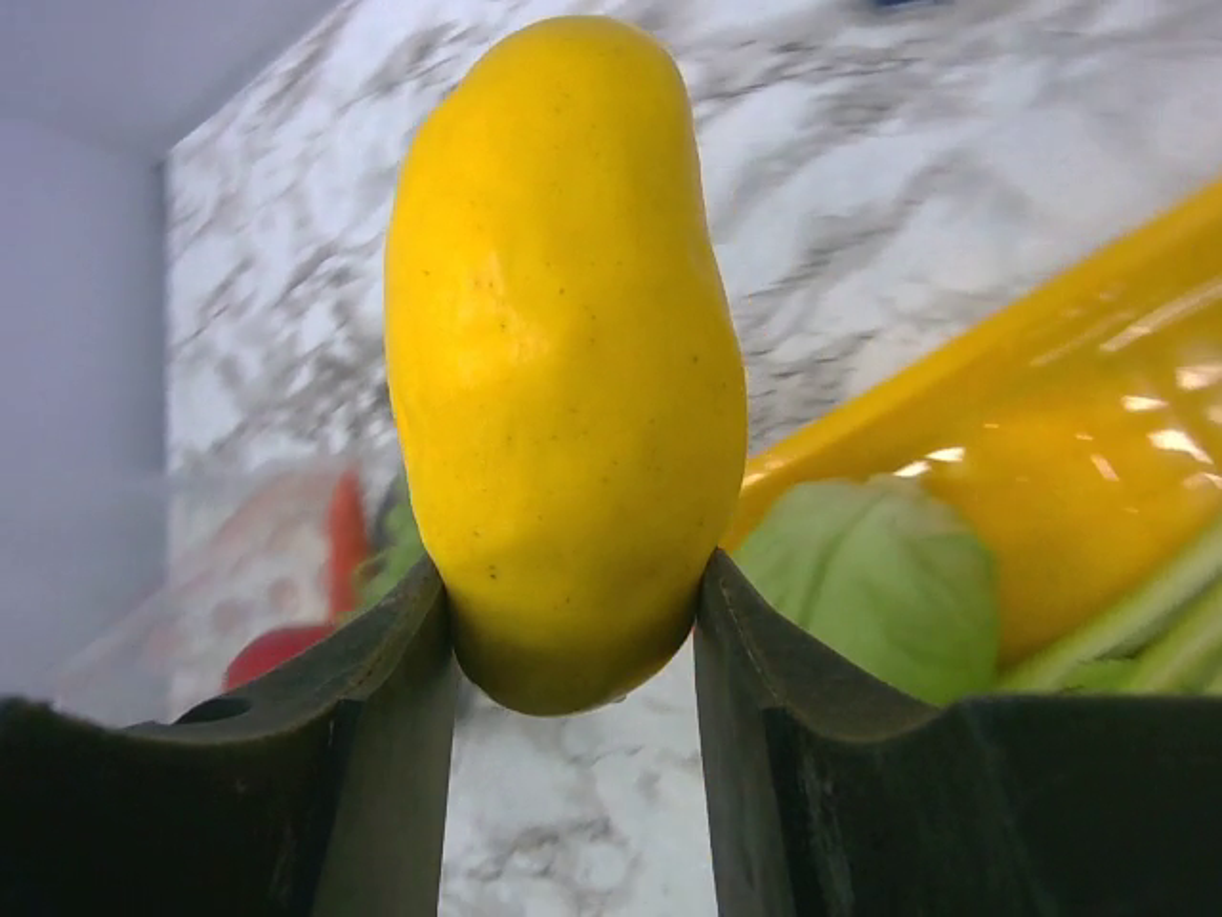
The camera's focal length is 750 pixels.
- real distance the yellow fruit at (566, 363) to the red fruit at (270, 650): 35 centimetres.
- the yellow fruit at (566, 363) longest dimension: 10 centimetres.
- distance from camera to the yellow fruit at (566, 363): 10 centimetres.
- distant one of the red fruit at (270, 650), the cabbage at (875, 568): The red fruit.
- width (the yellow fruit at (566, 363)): 5 centimetres.
